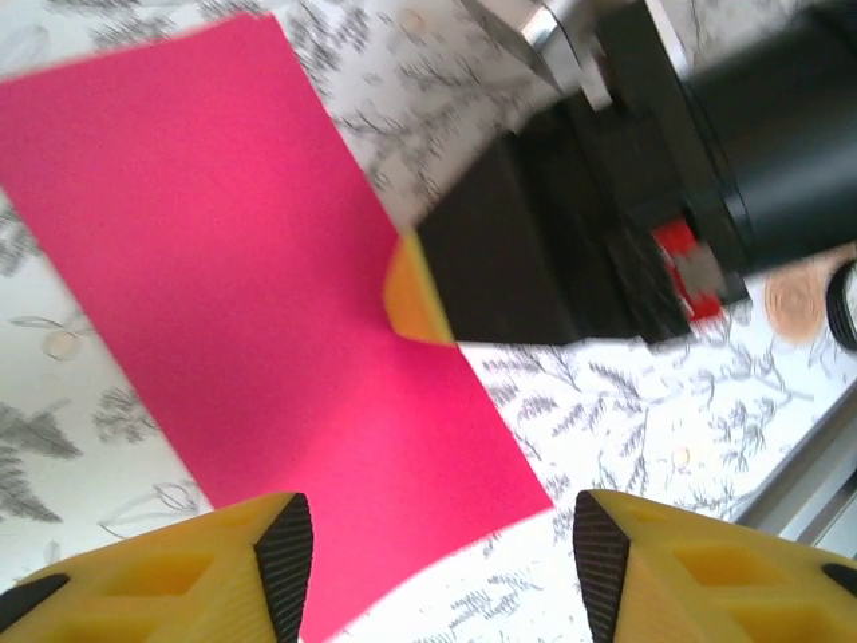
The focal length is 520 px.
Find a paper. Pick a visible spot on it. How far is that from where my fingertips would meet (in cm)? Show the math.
Where the fingertips would meet: at (443, 513), depth ≈ 9.4 cm
Paper: at (228, 241), depth ≈ 16.9 cm
Forward = object depth - fingertip depth = 16.9 - 9.4 = 7.5 cm
Right of the fingertips ≈ -6.8 cm
Down from the fingertips ≈ -6.0 cm
Straight-line distance = sqrt(forward^2 + right^2 + down^2) = sqrt(7.5^2 + (-6.8)^2 + (-6.0)^2) = 11.8 cm
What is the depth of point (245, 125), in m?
0.17
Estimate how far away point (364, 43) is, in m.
0.19
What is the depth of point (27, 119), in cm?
15.4
